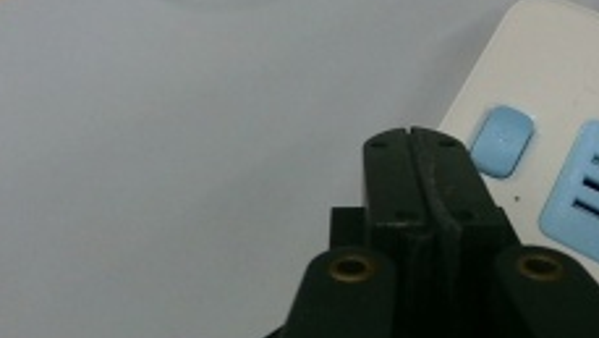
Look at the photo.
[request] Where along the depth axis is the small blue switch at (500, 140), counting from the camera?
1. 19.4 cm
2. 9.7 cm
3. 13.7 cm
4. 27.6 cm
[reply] 3
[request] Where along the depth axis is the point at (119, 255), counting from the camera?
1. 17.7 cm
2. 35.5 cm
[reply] 1
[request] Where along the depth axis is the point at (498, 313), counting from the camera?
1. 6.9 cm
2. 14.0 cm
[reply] 1
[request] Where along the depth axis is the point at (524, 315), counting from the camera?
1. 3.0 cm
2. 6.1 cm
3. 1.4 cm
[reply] 2
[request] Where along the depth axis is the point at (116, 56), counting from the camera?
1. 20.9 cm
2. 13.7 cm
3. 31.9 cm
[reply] 1
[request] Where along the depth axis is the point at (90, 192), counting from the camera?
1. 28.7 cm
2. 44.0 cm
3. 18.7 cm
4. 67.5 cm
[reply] 3
